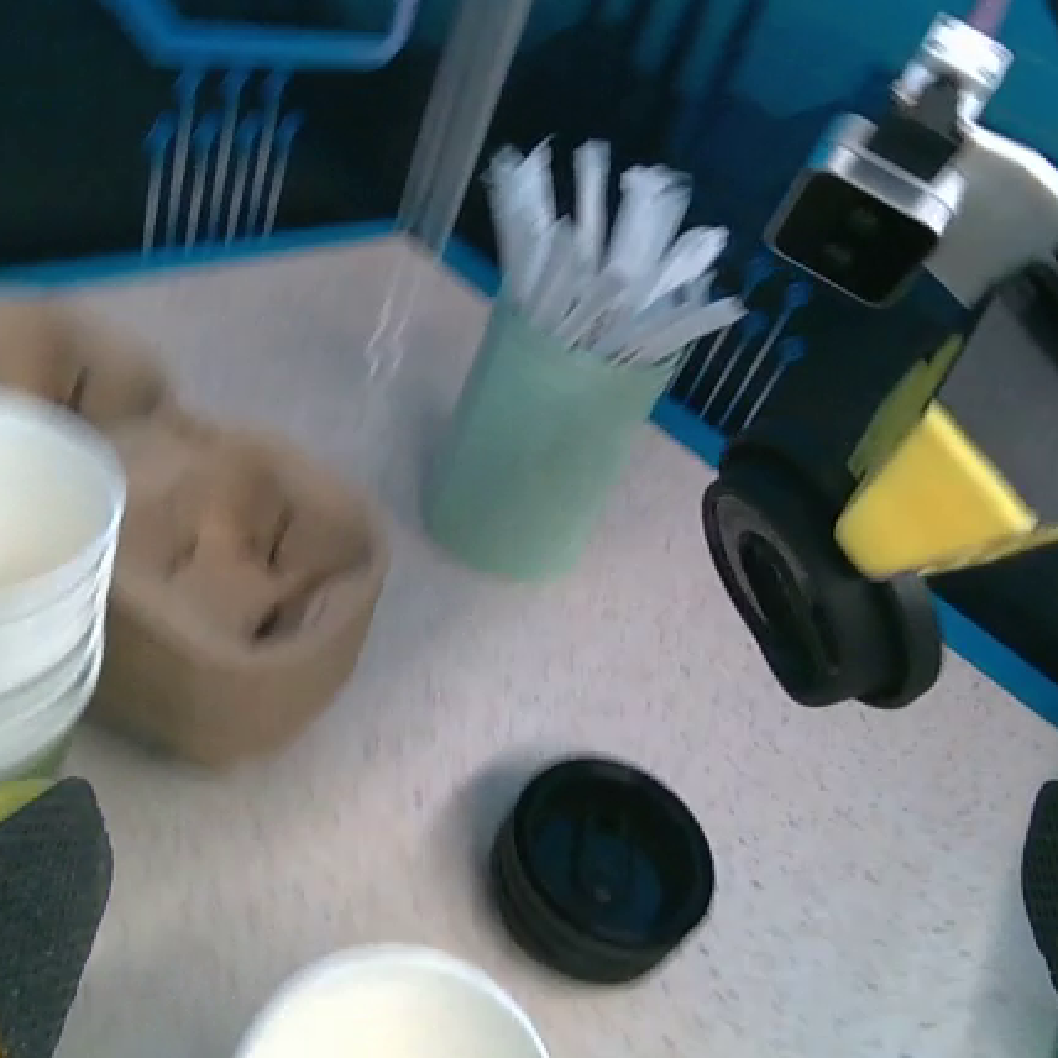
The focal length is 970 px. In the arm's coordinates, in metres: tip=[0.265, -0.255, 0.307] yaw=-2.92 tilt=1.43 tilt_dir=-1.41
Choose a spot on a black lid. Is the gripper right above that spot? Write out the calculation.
Black lid: pixel (819, 606)
Going straight down, the gripper lands: below the image
Gap right in the image ≈ 0.089 m
Gap up in the image ≈ 0.122 m
Image right, in the arm's axes = (cos(yaw), sin(yaw)) = (cos(-2.92), sin(-2.92)) = (-0.976, -0.220)
Image up, in the arm's axes = (-sin(yaw), cos(yaw)) = (0.220, -0.976)
Move = gap right · image right + gap up · image up = 0.089 · (-0.976, -0.220) + 0.122 · (0.220, -0.976) = (-0.060, -0.139) m
Target = tip + move = (0.265, -0.255) + (-0.060, -0.139) = (0.205, -0.394) m
Distance to move = √((-0.060)² + (-0.139)²) = 0.151 m
Lined up (within 0.02 m)? 0.151 ≥ 0.02, so no
